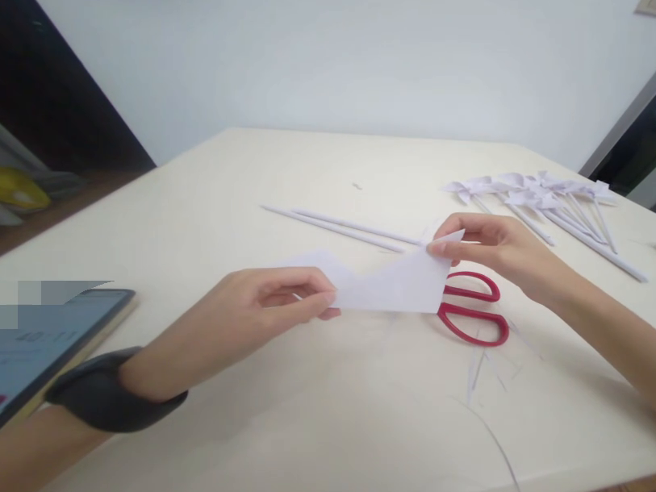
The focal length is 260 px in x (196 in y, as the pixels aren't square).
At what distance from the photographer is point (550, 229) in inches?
13.01

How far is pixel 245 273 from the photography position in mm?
185

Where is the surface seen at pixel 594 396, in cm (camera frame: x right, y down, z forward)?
(20.5, 16.2, 15.8)

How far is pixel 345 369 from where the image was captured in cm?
22.1

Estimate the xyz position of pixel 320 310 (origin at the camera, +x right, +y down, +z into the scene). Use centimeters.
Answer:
(-0.3, 5.4, 17.5)

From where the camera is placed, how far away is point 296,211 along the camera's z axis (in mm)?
423

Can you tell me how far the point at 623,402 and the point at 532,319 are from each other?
96 millimetres

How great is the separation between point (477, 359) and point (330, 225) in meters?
0.278

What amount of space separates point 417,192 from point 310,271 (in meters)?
0.352

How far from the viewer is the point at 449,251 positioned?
0.570ft

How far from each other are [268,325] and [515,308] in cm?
24.0

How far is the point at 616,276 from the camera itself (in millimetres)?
244

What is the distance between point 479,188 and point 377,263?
1.055 ft

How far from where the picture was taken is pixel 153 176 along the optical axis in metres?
0.568

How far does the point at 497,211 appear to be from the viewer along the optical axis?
0.392 m

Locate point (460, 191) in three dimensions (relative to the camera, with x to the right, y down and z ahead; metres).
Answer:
(0.248, -0.141, 0.439)

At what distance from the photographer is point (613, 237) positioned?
0.982 feet
